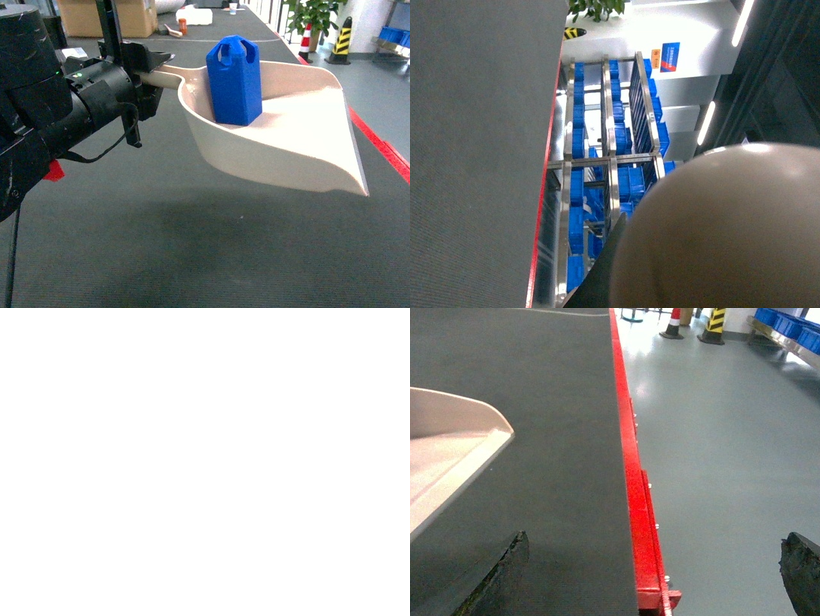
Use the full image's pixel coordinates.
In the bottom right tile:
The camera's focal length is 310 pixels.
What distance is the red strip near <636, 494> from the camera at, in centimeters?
That's 48.5 cm.

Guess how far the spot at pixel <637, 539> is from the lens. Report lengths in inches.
The camera is 16.4 in from the spot at pixel <637, 539>.

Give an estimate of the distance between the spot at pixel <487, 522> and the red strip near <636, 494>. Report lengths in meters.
Just about 0.219 m.

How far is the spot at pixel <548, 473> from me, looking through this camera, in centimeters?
Roughly 50.6 cm.

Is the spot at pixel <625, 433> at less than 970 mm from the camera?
yes

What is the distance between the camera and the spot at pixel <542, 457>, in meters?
Somewhere near 0.540 m.

